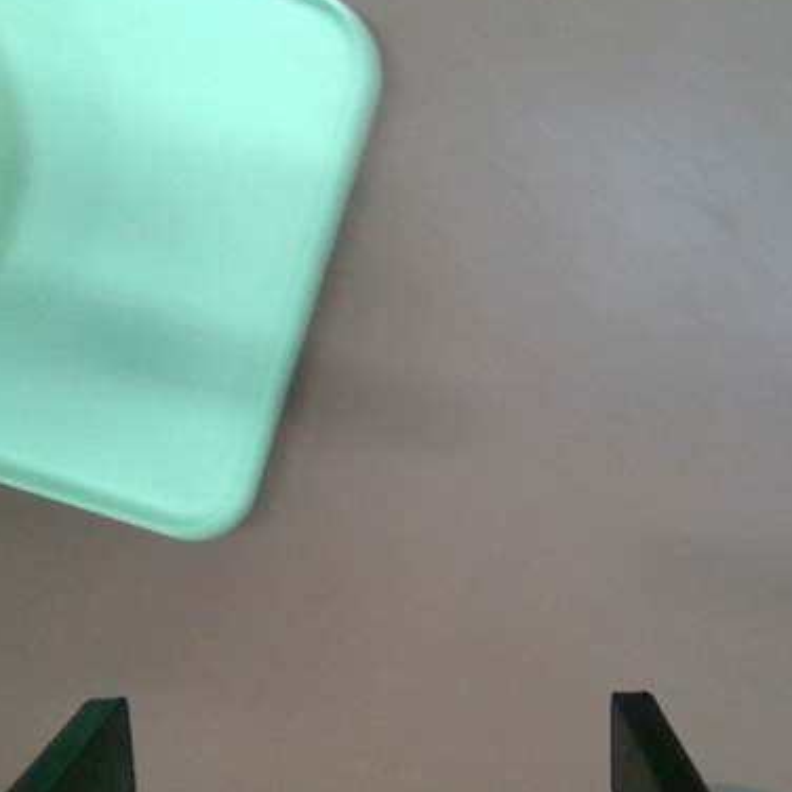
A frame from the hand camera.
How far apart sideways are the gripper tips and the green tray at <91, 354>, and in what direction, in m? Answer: 0.147 metres left
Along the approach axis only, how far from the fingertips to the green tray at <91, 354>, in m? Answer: 0.234 metres
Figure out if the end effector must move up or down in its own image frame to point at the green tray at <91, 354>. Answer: up
